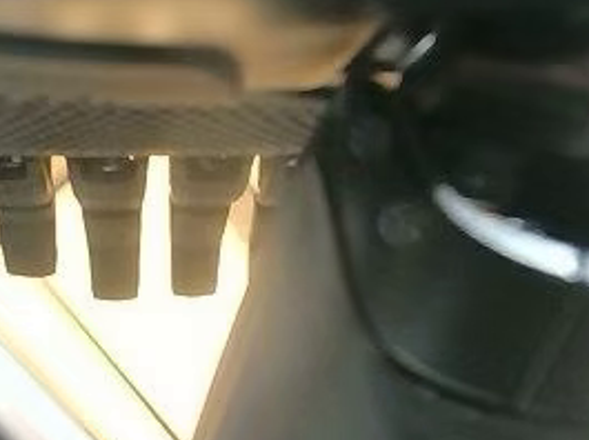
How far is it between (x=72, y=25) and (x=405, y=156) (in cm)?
2.8

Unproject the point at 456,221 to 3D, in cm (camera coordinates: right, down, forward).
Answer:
(1.1, 0.0, 5.0)

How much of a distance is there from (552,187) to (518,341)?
1.3 cm

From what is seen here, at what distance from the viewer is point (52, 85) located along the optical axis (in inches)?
2.47

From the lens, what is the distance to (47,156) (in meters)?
0.086

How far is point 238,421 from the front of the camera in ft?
0.210

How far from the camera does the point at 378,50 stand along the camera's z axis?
0.062m

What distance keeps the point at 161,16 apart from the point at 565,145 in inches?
1.32

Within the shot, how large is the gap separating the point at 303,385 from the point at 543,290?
0.77 inches

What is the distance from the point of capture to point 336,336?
5.4 cm

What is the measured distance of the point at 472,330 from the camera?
50 millimetres

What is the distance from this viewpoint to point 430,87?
0.199 ft

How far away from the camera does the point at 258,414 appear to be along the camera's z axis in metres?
0.061

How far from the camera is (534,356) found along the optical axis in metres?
0.051

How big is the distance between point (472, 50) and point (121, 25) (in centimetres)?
2.8

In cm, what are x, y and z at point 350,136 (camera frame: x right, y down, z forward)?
(0.4, -0.6, 5.8)

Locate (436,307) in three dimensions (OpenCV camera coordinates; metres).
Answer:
(0.010, 0.006, 0.050)
